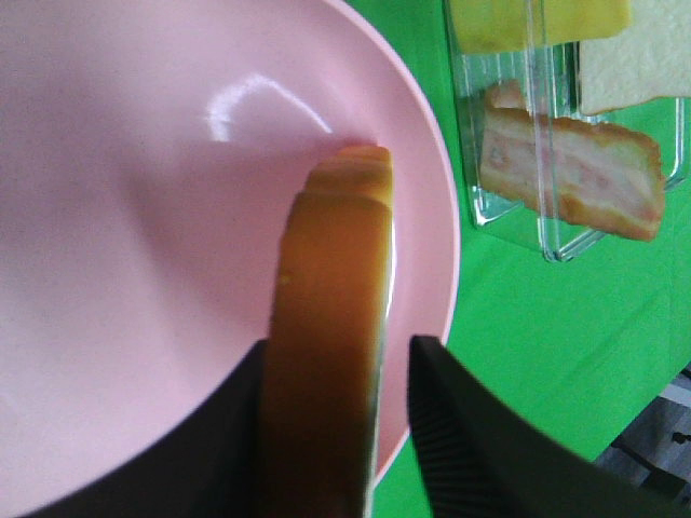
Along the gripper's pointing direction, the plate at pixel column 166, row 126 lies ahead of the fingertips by 64 millimetres.
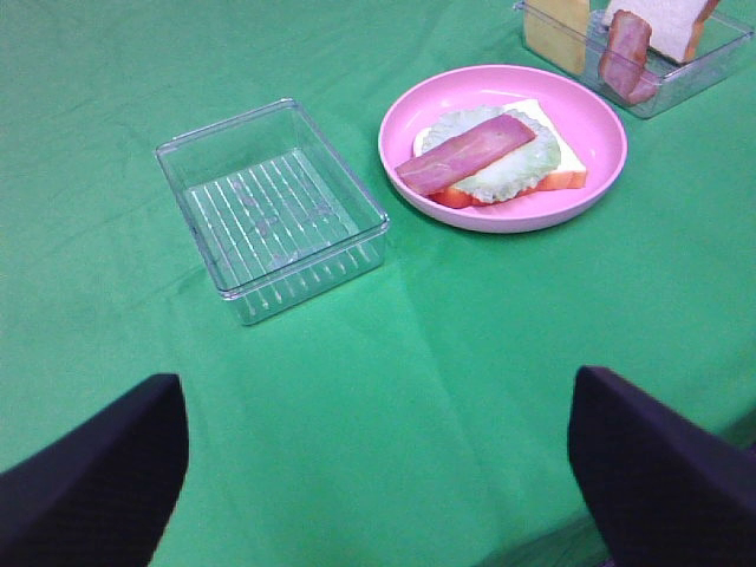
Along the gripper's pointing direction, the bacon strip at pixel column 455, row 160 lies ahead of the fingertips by 387 millimetres.
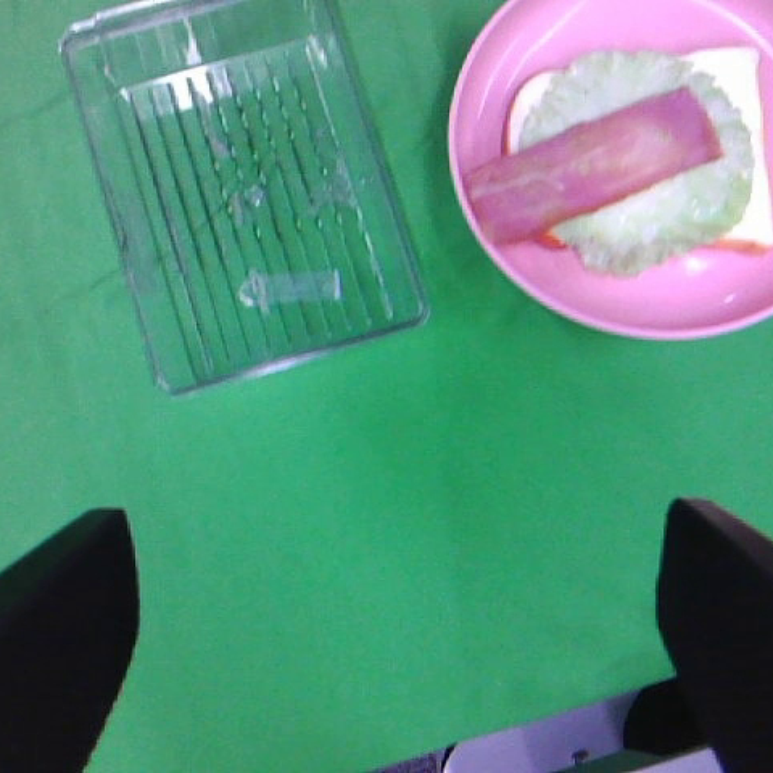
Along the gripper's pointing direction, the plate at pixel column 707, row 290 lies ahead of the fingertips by 297 millimetres.
